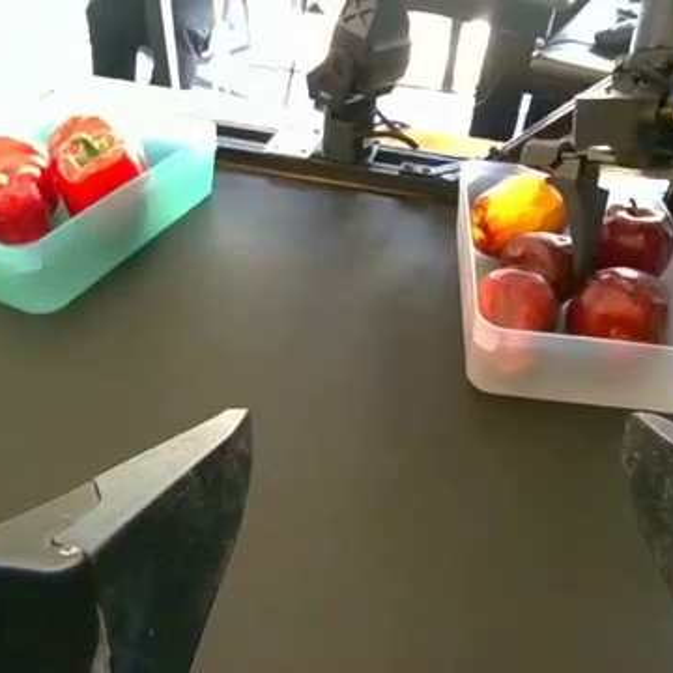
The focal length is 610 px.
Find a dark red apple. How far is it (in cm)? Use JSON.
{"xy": [619, 307], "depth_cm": 43.4}
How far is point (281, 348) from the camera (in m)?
0.45
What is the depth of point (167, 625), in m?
0.08
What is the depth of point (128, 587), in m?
0.07
